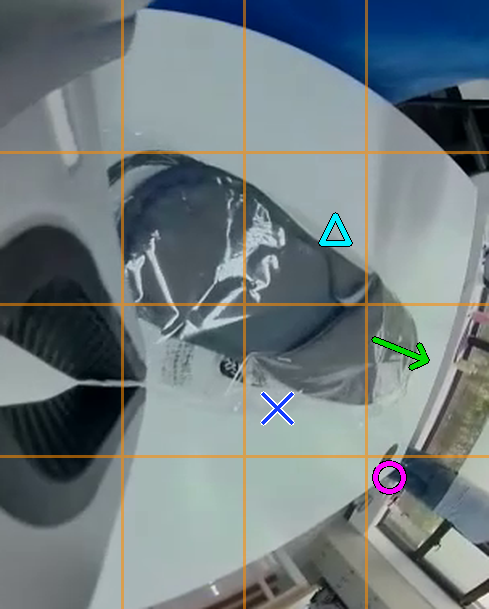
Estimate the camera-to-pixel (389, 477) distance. 1.616 m
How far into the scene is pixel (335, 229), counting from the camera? 0.193 m
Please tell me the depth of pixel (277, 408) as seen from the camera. 0.201 m
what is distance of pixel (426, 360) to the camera 0.334 m
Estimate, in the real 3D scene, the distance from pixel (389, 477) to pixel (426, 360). 2.215 m
